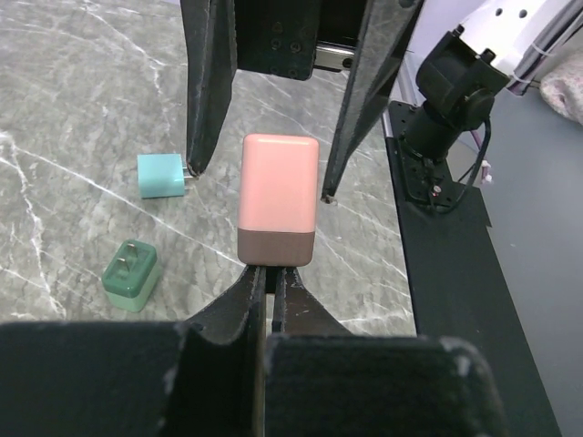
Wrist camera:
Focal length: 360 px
Q: Someone meant to say 'the left one' of the pink plug at (279, 199) and the green plug at (131, 273), as the camera sees them, but said 'the right one' by mistake. Which did they intend, the green plug at (131, 273) or the pink plug at (279, 199)?
[A] the green plug [B] the pink plug
A: A
Q: Suppose the camera faces due south. Is the green plug at (131, 273) on the west or east side of the pink plug at (279, 199)?
[A] west [B] east
A: B
Q: If something moved straight from the lens to each object at the same pace, which trip, to the pink plug at (279, 199) or the small teal plug at (159, 175), would be slower?
[A] the small teal plug [B] the pink plug
A: A
Q: Assuming the pink plug at (279, 199) and the green plug at (131, 273) were identical in real size, which would cover fewer pixels, the green plug at (131, 273) or the pink plug at (279, 199)?
[A] the green plug [B] the pink plug
A: A
Q: If the image were mistakenly rotated 180 degrees, which side of centre would the small teal plug at (159, 175) land on, left or right?
[A] left [B] right
A: B
